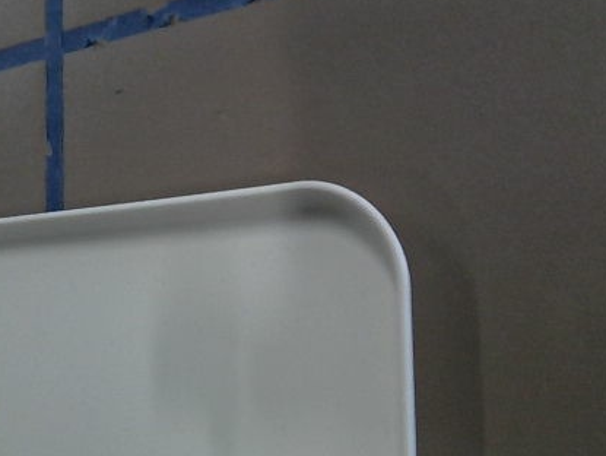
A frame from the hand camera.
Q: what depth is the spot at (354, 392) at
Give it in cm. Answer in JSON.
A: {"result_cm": 21.3}
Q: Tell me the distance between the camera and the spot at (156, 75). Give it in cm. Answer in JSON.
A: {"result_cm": 26.4}
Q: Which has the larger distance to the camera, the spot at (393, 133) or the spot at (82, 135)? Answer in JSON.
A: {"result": "spot at (82, 135)"}
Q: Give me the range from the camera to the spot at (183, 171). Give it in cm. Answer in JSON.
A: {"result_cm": 25.4}
